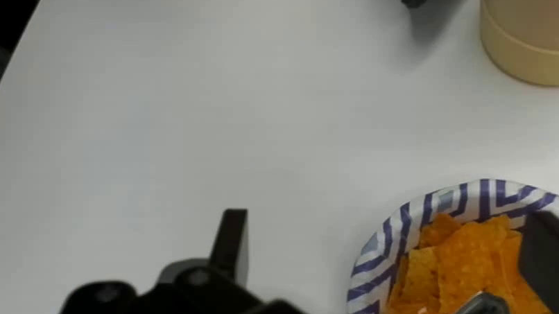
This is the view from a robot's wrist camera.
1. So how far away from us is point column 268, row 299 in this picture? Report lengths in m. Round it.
Approximately 0.34 metres.
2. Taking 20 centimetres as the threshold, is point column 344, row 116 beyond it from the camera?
Yes.
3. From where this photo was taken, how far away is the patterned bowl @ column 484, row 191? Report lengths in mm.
Approximately 279 millimetres.
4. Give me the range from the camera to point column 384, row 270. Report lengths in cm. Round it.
Approximately 29 centimetres.
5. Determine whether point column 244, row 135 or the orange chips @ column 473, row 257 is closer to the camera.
The orange chips @ column 473, row 257.
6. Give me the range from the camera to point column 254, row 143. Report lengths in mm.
Approximately 382 millimetres.
